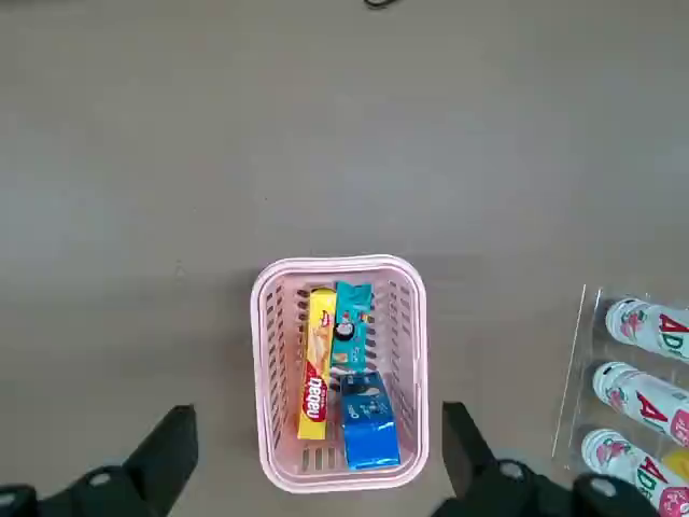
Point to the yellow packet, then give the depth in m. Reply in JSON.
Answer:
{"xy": [318, 366], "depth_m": 0.532}

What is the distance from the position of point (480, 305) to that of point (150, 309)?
0.49 metres

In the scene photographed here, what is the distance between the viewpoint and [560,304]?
2.108ft

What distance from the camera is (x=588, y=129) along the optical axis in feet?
2.04

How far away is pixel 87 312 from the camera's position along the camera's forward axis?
1.993ft

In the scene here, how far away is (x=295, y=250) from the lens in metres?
0.62

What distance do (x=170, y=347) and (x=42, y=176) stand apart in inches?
11.98

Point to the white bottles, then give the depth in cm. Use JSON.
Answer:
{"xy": [644, 401], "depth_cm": 53.7}

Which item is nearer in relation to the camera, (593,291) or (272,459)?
(272,459)

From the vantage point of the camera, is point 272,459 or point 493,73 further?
point 493,73

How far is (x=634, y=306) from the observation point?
586 millimetres

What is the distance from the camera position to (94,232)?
59.9cm

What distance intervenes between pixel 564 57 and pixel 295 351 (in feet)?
1.94

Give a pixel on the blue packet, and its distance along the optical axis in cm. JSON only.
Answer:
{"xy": [370, 421], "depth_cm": 46.7}

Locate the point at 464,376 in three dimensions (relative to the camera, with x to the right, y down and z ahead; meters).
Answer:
(0.183, 0.180, 0.644)

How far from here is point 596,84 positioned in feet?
2.03

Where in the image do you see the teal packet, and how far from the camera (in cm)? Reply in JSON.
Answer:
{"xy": [352, 322], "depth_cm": 59.2}

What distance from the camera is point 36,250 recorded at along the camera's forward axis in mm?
597

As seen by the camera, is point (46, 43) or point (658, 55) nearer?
point (46, 43)

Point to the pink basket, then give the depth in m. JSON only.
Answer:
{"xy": [265, 377], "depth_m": 0.485}

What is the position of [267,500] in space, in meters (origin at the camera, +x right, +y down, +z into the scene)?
(-0.122, 0.373, 0.644)

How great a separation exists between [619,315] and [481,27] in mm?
464
